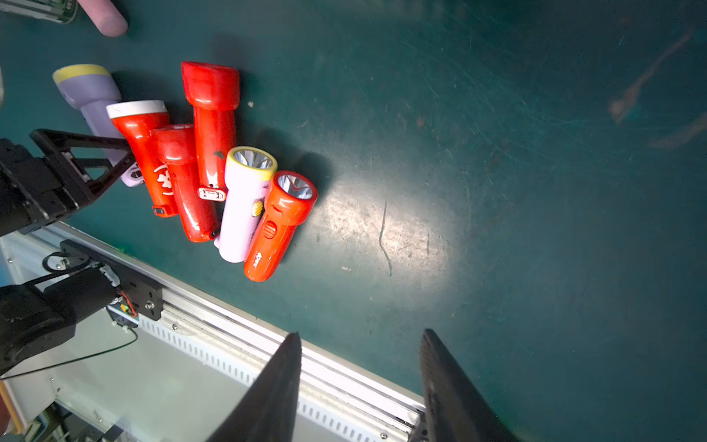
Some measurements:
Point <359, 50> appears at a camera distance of 20.8 cm.
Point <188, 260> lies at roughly 34.7 cm from the camera.
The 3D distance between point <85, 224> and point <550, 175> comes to 60.7 cm.
